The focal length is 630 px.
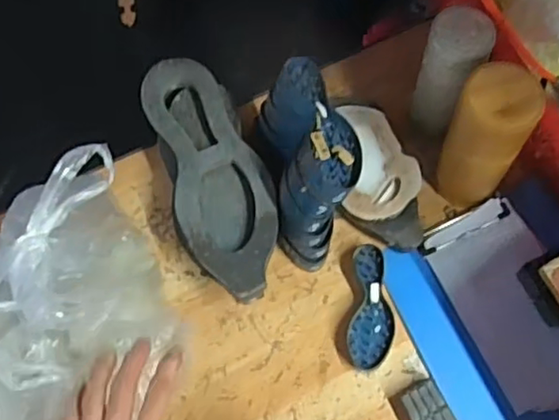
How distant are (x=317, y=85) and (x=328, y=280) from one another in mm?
242

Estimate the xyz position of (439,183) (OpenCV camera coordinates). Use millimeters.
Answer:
(191, -32, 741)

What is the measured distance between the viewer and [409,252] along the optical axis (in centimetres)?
73.3

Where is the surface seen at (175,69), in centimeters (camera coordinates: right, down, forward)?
(-11.8, -16.2, 73.5)

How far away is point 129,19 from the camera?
1.419 m

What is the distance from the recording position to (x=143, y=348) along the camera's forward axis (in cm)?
56.4

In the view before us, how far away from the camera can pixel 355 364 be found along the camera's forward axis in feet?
2.256

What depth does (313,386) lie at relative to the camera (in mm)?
698

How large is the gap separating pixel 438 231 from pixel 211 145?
286mm

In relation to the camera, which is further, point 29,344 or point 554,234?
point 554,234

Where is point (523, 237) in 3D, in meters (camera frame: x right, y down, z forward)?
(0.279, 0.031, 0.700)

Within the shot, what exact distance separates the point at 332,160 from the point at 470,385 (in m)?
0.299

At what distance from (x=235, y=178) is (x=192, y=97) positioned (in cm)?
11.5

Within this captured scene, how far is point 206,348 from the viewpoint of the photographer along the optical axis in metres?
0.721

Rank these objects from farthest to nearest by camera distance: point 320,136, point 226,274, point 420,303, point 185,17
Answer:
point 185,17
point 420,303
point 226,274
point 320,136

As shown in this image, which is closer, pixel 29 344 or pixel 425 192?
pixel 29 344

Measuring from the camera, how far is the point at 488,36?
2.022ft

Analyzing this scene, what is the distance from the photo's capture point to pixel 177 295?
0.751 metres

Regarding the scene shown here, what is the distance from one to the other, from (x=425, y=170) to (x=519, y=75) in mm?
200

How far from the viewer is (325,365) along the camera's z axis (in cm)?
70.4

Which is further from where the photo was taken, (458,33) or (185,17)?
(185,17)

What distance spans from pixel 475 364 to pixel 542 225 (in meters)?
0.196

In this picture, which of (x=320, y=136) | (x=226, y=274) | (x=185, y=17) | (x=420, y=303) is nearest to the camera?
(x=320, y=136)
